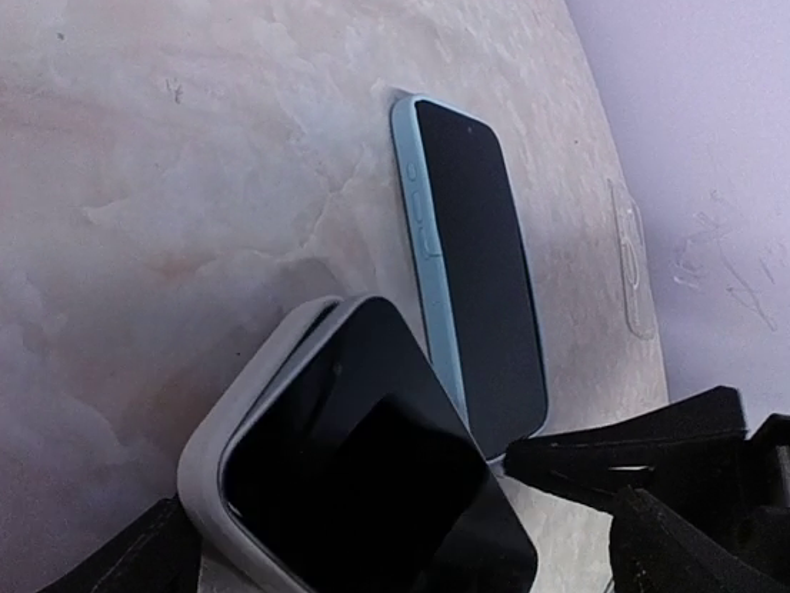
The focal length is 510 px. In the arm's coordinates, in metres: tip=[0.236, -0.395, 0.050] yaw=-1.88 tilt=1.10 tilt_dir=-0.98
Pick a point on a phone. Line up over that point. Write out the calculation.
Phone: pixel (339, 479)
Spot straight below the gripper: (331, 519)
Offset right in the picture ≈ 0.003 m
Offset up in the picture ≈ 0.009 m
Picture right, in the arm's axes = (cos(yaw), sin(yaw)) = (cos(-1.88), sin(-1.88)) = (-0.304, -0.953)
Picture up, in the arm's axes = (-sin(yaw), cos(yaw)) = (0.953, -0.304)
Move = offset right * picture right + offset up * picture up = 0.003 * (-0.304, -0.953) + 0.009 * (0.953, -0.304) = (0.008, -0.006) m
New position = tip + move = (0.236, -0.395) + (0.008, -0.006) = (0.244, -0.401) m
Length of the move = sqrt(0.008^2 + (-0.006)^2) = 0.010 m
Lined up before moving (within 0.02 m)? 0.010 < 0.02, so yes
